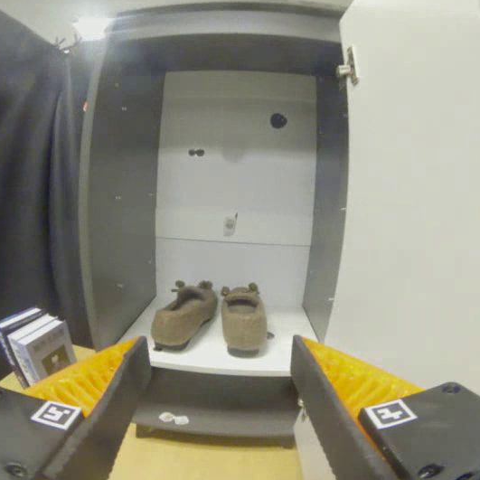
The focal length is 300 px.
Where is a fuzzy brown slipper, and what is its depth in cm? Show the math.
Pixel: (245, 315)
Opposite edges: (223, 322), (266, 318)
Size in pixels = √((266 − 223)² + (322 − 318)²) = 43 px
Actual size ≈ 6.7 cm
Depth = focal length × actual size / size in pixels = 300 × 6.7 / 43 = 46.7 cm
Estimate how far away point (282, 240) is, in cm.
63.6
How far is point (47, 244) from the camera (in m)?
0.91
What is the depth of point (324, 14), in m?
0.33
